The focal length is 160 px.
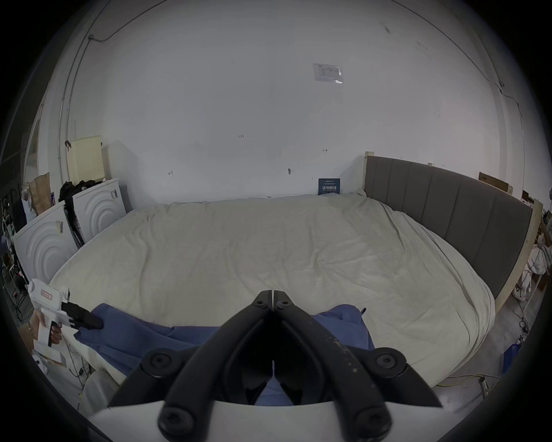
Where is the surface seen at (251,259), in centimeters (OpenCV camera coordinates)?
(-7.8, 11.9, 50.0)

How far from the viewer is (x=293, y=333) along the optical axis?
6.4cm

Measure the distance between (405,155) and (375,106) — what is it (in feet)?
1.680

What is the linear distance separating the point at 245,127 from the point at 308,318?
1.221 m

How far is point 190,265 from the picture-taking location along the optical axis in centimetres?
47.1

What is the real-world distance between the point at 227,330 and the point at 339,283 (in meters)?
0.389

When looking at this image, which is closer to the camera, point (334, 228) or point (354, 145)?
point (334, 228)

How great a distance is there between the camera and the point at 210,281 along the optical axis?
1.347 ft

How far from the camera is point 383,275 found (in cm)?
38.4

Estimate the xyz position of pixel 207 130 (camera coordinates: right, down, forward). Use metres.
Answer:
(-0.511, -0.677, 1.022)

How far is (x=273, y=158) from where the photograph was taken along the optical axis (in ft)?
3.694

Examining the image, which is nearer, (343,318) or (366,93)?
(343,318)

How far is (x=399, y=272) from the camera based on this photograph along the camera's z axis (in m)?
0.380

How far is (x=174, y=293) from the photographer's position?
0.361m

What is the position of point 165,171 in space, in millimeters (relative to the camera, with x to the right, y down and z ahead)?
(-931, -424, 1128)

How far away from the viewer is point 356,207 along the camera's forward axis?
84.4cm

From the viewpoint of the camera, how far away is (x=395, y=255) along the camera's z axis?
442mm

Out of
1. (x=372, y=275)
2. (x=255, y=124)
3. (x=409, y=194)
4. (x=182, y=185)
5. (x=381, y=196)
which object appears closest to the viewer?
(x=372, y=275)

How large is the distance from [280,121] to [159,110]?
3.324ft

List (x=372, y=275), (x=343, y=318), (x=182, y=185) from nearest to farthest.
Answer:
(x=343, y=318) < (x=372, y=275) < (x=182, y=185)

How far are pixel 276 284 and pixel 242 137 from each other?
40.80 inches

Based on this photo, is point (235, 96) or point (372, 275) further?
point (235, 96)

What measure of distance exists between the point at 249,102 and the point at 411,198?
3.823ft
